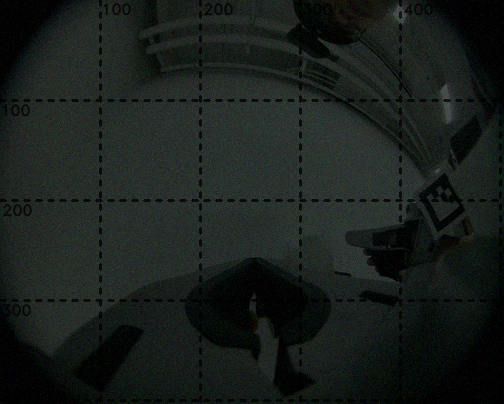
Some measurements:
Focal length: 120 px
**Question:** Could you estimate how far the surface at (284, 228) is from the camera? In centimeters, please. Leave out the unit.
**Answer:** 27.8

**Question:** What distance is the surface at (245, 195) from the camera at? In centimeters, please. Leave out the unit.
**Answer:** 29.7

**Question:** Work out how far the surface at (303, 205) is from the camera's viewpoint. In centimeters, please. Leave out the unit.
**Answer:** 31.3

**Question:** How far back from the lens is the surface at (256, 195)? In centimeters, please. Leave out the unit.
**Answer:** 30.1

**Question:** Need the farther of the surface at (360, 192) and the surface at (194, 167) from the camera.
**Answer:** surface at (360, 192)

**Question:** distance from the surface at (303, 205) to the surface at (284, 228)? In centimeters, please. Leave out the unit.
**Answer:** 9.0

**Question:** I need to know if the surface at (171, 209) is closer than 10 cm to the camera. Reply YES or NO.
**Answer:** NO

